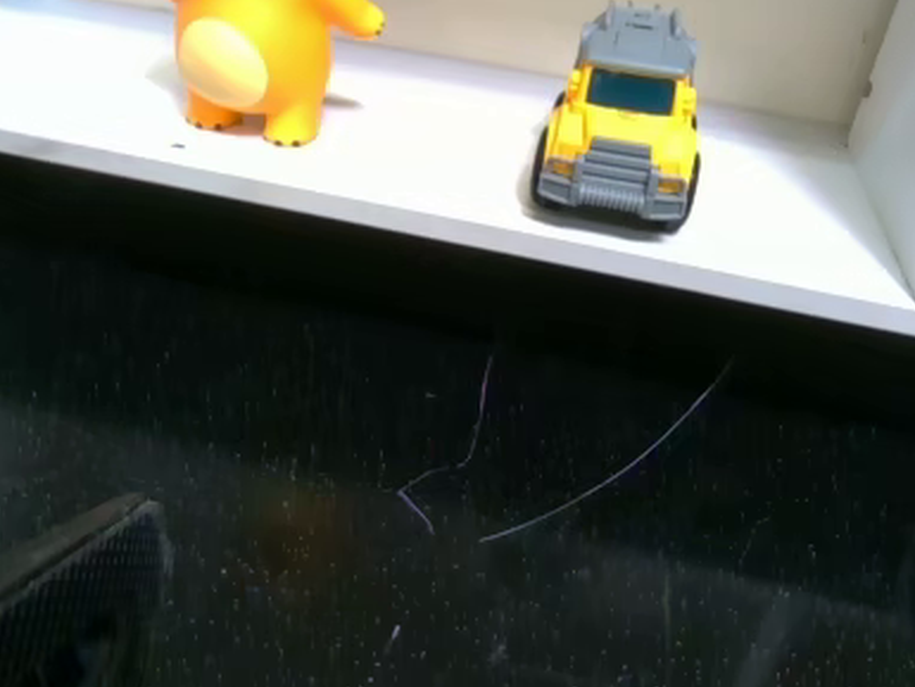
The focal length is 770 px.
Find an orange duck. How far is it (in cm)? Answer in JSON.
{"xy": [243, 8], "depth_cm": 30.4}
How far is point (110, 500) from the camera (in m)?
0.289
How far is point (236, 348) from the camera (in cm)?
37.2
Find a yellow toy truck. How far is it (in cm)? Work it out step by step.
Position in the image: (626, 115)
Edges: (560, 98), (694, 127)
Size in the image = √((694 − 560)² + (127 − 98)²) = 137 px
True size ≈ 5.2 cm
Depth = focal length × true size / size in the image = 770 × 5.2 / 137 = 29.2 cm
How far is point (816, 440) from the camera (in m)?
0.360
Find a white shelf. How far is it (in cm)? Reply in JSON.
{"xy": [457, 150], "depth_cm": 35.4}
